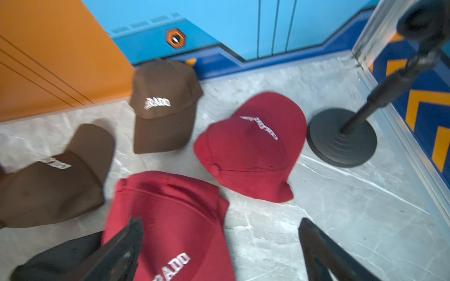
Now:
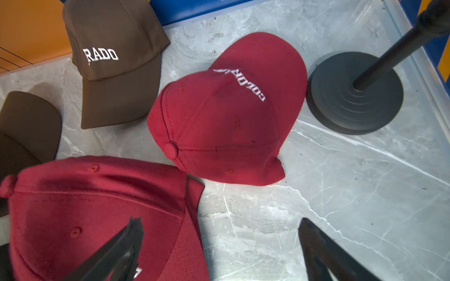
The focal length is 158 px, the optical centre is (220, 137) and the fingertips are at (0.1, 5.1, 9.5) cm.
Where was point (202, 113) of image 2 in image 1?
[238, 146]
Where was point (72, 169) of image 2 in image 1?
[153, 178]
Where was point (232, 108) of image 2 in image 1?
[257, 143]
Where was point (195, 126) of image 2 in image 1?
[232, 154]
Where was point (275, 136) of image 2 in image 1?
[285, 164]
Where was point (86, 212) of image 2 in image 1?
[158, 209]
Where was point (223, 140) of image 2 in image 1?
[251, 165]
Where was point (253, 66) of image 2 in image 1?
[268, 115]
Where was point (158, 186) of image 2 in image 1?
[201, 197]
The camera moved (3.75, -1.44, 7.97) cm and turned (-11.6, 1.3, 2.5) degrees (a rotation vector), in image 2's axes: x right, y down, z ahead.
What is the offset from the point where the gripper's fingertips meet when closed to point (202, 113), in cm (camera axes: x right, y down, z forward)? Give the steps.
In image 1: (238, 146)
Lens distortion: small
Without the rotation = (238, 146) rotated by (11.6, -1.3, -2.5) degrees = (234, 113)
Parallax in x = 234 − 202 = 32 px
Pixels from centre = 234 − 220 = 14 px
Depth = (focal length × move right − pixels from centre × move ahead) ÷ parallax = (158 × 3.75 − 14 × 7.97) ÷ 32 = (592.5 − 111.58) ÷ 32 = 480.92 ÷ 32 = 15.0 cm
Right of the camera ≈ -1.6 cm
Down from the camera ≈ -2.1 cm
Offset = (right, down, depth) − fingertips = (-1.6, -2.1, 15.0) − (0.1, 5.1, 9.5) = (-1.7, -7.2, 5.5) cm
Would the fingertips close on that exact spot? no
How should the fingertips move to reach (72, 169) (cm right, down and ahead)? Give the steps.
In image 1: (153, 178)
Lens distortion: small
Without the rotation = (153, 178) rotated by (11.6, -1.3, -2.5) degrees = (152, 148)
Parallax in x = 152 − 72 = 80 px
Pixels from centre = 152 − 220 = -68 px
Depth = (focal length × move right − pixels from centre × move ahead) ÷ parallax = (158 × 3.75 − (-68) × 7.97) ÷ 80 = (592.5 − (-541.96)) ÷ 80 = 1134.46 ÷ 80 = 14.2 cm
Right of the camera ≈ -13.3 cm
Down from the camera ≈ 2.7 cm
Offset = (right, down, depth) − fingertips = (-13.3, 2.7, 14.2) − (0.1, 5.1, 9.5) = (-13.4, -2.4, 4.7) cm
Would the fingertips close on that exact spot? no
